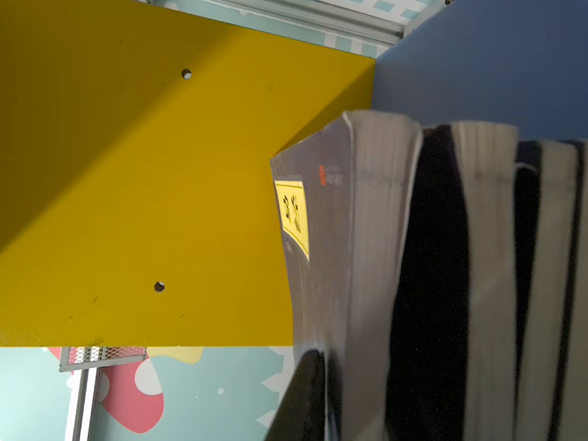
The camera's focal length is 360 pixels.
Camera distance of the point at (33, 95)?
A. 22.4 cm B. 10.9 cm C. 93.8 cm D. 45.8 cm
A
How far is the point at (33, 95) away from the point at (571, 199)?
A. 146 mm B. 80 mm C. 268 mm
C
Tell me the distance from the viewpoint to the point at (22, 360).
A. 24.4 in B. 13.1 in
A
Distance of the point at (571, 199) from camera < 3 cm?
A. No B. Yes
A
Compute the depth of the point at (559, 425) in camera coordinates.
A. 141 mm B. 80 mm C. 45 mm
B
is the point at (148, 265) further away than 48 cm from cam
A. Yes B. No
B
